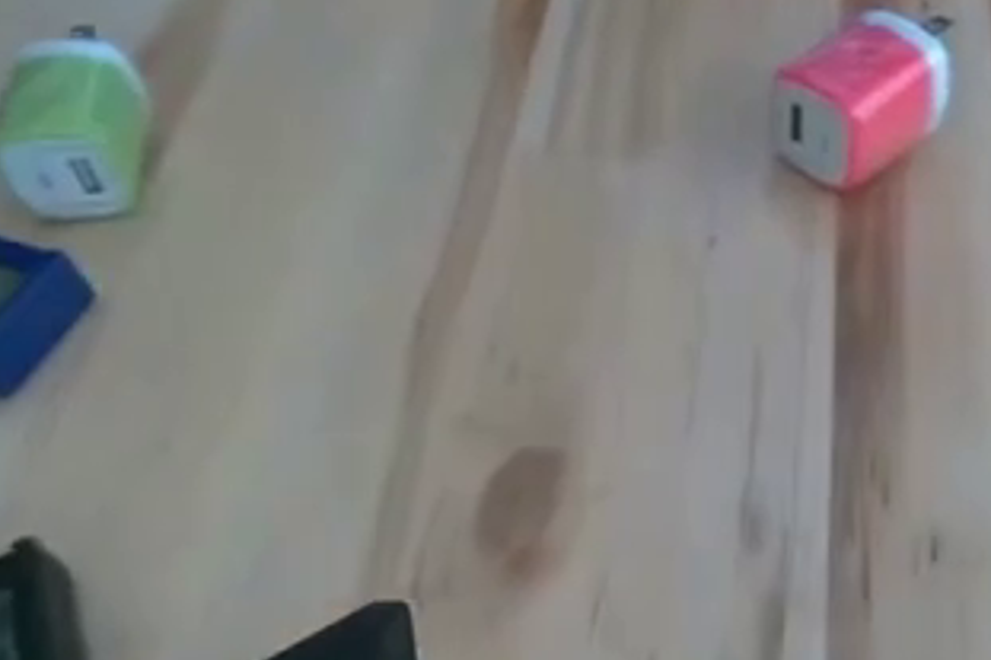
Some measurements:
> Along its longest axis, how long is the pink charger at pixel [861, 94]?
About 4.7 cm
> Would the pink charger at pixel [861, 94] go between two walls 1.7 cm apart? Yes or no?
No
> Compute the depth of the pink charger at pixel [861, 94] in camera coordinates.
About 24.8 cm
